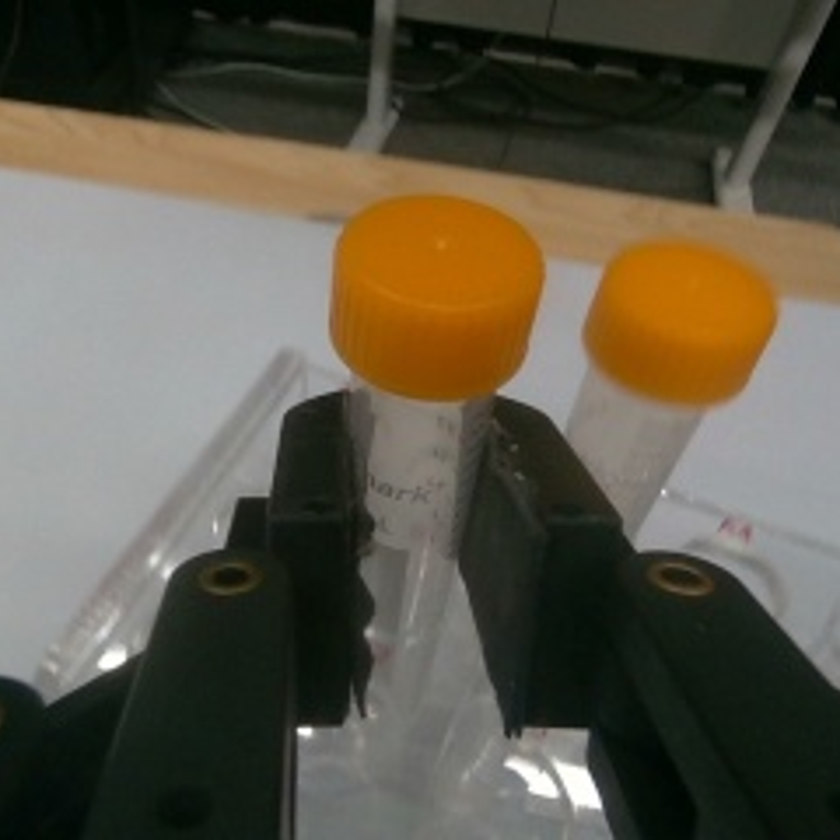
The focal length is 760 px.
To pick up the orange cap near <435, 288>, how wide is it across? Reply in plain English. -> Best guess: 0.6 inches.
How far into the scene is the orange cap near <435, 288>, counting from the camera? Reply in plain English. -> 2.4 inches.
